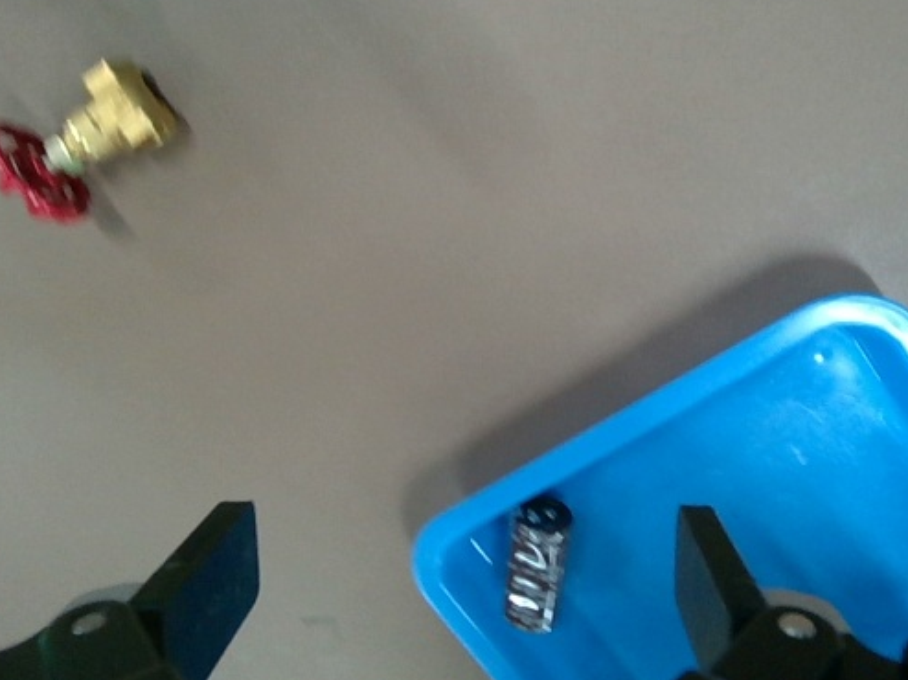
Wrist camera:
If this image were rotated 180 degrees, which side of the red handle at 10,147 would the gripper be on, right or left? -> Left
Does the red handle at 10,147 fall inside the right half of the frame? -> No
